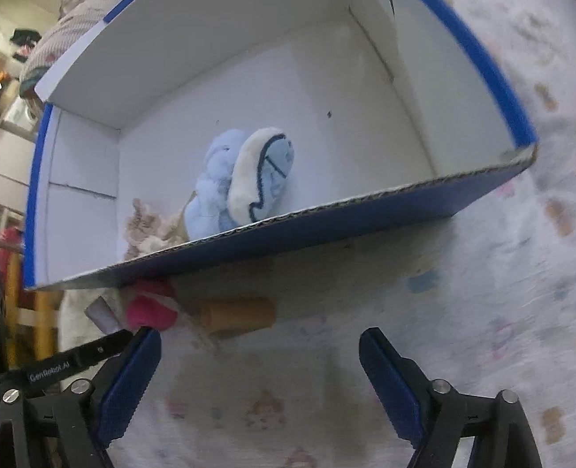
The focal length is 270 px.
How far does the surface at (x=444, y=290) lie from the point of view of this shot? 0.145 m
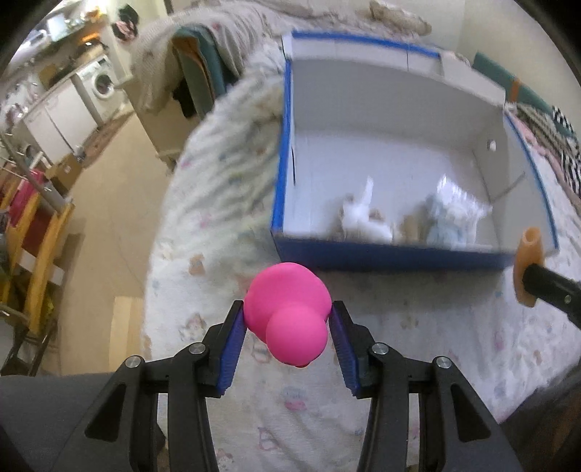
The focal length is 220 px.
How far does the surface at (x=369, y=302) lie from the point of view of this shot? 0.216 m
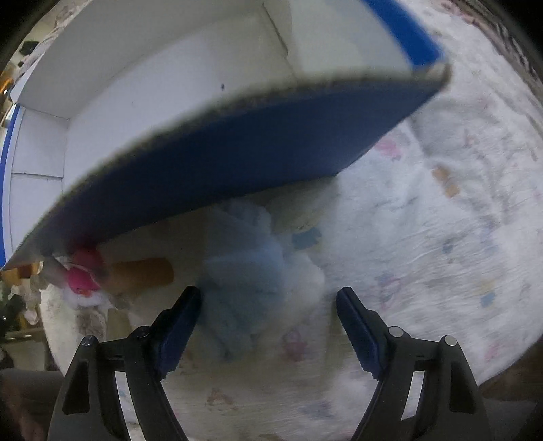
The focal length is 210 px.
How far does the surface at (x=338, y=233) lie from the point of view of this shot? 0.128 m
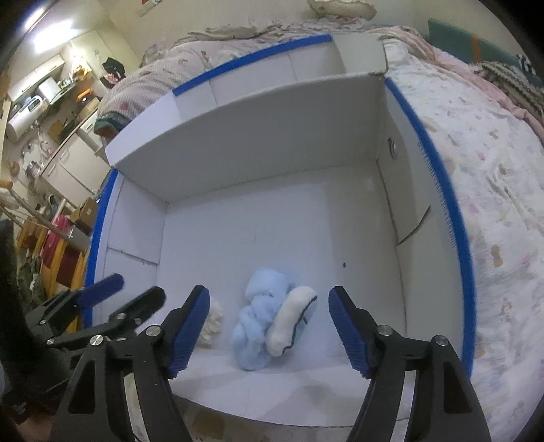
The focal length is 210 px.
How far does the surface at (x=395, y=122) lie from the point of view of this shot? 0.125 m
